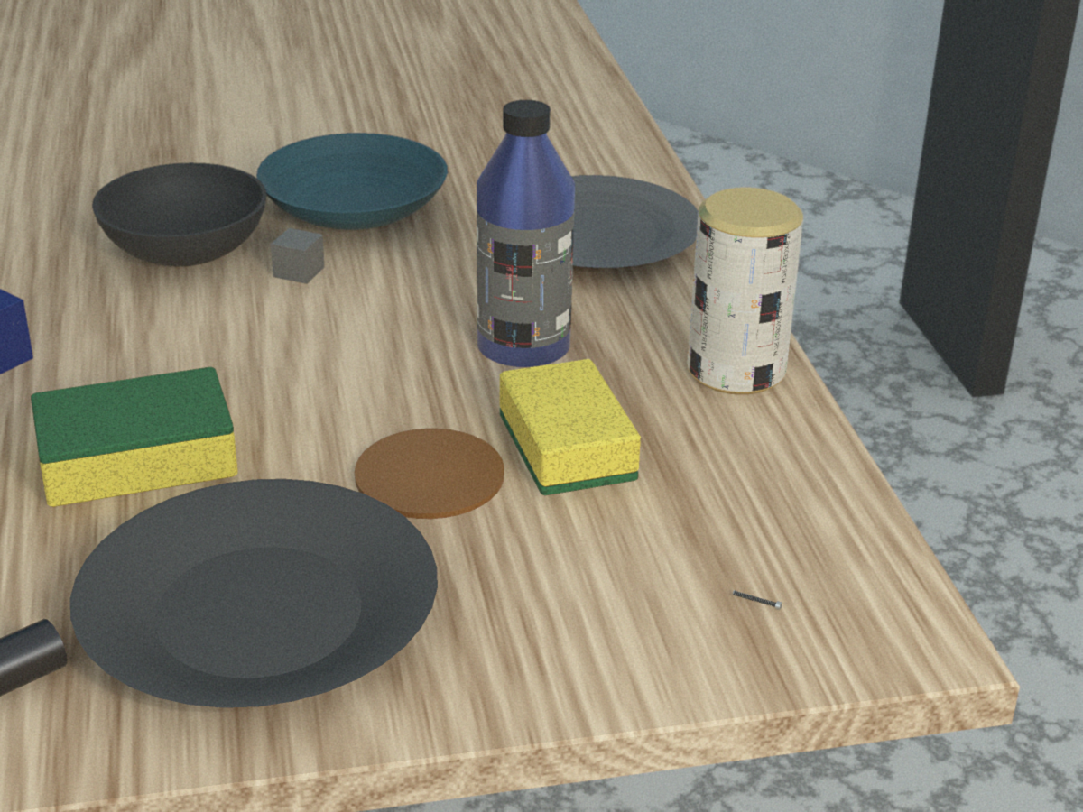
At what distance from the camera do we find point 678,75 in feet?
12.456

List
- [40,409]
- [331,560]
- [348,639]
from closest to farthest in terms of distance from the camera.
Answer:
[348,639]
[331,560]
[40,409]

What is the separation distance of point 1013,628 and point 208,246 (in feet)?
5.032

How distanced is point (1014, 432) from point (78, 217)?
1.888 metres

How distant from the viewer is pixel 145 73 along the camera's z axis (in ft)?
5.110

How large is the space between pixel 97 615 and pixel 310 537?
130 mm

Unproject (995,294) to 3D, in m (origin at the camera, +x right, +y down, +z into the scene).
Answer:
(0.749, -0.184, 2.769)

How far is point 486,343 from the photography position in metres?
1.128

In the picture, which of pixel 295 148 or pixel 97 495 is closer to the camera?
pixel 97 495

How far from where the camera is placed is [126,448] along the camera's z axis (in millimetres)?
976

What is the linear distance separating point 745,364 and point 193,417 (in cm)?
35.0

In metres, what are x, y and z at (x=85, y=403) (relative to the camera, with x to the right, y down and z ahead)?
(-0.275, -0.001, 1.009)

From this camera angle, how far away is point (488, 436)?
105.4 cm

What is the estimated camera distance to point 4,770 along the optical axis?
803 millimetres

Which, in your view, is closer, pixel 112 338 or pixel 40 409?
pixel 40 409

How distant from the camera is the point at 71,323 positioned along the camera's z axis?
3.821 feet

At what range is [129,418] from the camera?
0.997 meters
